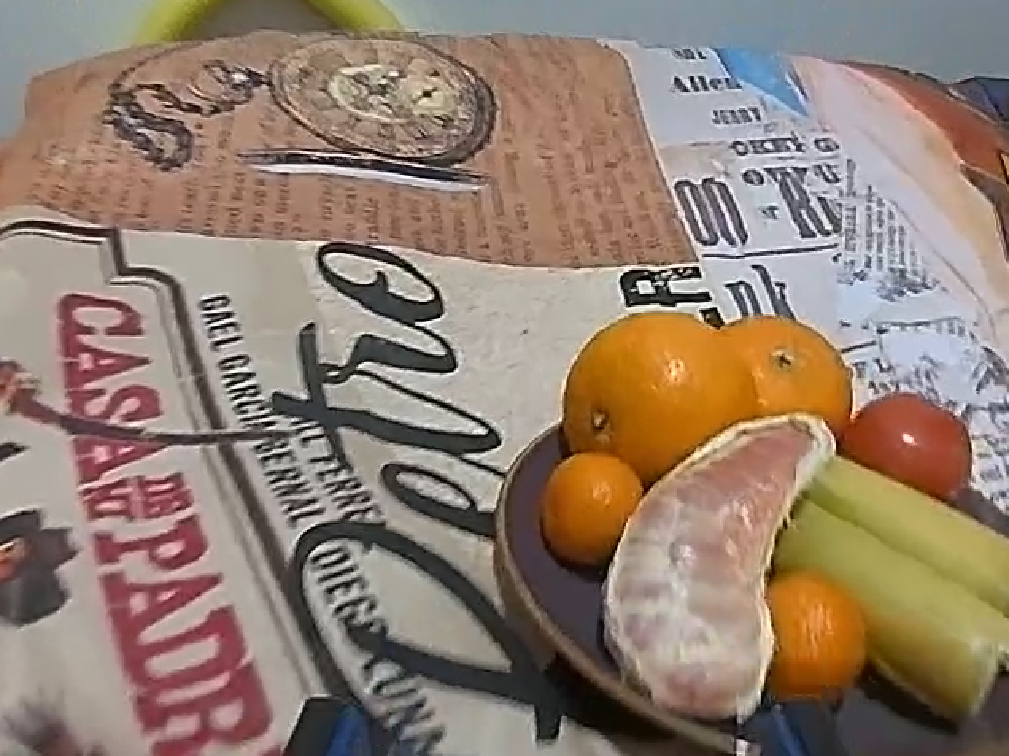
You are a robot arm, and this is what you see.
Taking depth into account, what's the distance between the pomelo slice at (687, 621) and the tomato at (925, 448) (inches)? Somewhere around 5.4 in.
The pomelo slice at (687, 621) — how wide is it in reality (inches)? roughly 1.6 in
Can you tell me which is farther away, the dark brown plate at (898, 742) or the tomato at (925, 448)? The tomato, I'd say.
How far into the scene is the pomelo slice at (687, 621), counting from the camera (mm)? 244 mm from the camera.
